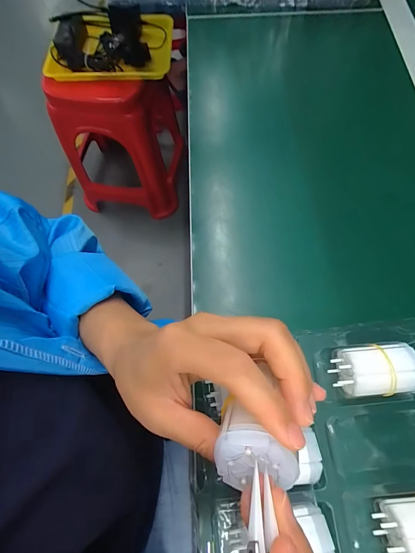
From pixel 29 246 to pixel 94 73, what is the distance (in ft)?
1.801

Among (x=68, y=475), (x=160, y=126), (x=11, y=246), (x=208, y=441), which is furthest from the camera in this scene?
(x=160, y=126)

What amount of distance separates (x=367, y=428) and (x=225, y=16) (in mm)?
488

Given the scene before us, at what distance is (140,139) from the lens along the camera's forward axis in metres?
0.712

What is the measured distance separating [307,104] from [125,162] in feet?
2.041

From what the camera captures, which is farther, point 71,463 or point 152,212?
point 152,212

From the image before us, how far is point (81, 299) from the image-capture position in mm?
244

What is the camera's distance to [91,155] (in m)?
0.972

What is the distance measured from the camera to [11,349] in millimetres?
179

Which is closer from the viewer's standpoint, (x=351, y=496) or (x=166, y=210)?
(x=351, y=496)

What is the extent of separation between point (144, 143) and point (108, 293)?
1.946 ft

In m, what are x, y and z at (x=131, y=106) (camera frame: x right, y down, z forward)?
(-0.160, -0.360, 0.623)

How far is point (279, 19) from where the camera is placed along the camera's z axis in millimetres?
405

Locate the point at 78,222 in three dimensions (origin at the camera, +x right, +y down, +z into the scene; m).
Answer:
(-0.131, -0.056, 0.300)

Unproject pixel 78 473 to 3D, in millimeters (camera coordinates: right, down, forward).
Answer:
(-88, 134, 200)

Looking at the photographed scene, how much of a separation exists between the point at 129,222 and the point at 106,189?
138 mm

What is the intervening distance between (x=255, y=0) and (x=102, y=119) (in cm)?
38.1

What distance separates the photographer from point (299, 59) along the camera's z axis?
0.484 m

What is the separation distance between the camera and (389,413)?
0.802 feet

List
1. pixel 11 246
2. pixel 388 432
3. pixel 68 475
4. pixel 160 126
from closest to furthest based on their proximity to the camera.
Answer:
1. pixel 68 475
2. pixel 11 246
3. pixel 388 432
4. pixel 160 126

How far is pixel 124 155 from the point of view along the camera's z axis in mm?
959

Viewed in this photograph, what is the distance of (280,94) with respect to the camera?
1.782 feet

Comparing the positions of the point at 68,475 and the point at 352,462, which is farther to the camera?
the point at 352,462
